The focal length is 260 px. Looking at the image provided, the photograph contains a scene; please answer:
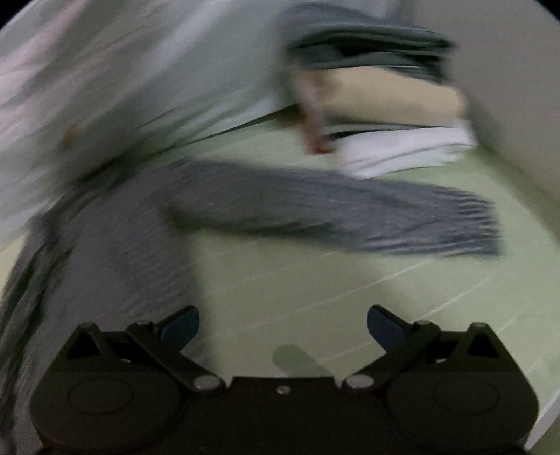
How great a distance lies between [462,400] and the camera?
41 mm

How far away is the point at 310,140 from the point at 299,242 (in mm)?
218

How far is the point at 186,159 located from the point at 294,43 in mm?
263

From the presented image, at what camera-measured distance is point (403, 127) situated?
268 millimetres

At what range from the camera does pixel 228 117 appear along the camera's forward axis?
1.556 feet

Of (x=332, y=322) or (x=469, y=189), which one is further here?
(x=469, y=189)

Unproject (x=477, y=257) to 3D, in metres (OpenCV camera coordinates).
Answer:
(0.181, 0.012, 0.198)

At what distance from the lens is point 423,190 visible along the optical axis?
256 mm

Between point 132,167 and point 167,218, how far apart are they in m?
0.310

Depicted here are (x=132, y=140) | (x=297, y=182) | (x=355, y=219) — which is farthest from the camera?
(x=132, y=140)

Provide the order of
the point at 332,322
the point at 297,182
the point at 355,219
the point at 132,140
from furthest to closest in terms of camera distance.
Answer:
the point at 132,140 → the point at 297,182 → the point at 355,219 → the point at 332,322

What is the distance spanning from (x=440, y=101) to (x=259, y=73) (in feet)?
1.073

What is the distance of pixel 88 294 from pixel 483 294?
1.331 feet

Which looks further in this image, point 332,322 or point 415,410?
point 332,322

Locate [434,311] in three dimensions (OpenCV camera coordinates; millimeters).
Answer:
(115, 52, 175)

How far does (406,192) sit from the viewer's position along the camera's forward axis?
25.7 centimetres

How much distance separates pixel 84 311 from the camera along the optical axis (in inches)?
8.67

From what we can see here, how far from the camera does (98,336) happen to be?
69 mm

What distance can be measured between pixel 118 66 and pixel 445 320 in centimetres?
55.0

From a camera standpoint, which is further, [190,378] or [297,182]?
[297,182]

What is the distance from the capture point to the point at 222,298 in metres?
0.219

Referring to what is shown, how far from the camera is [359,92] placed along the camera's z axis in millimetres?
226

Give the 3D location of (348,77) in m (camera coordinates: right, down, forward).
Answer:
(0.063, -0.170, 0.220)
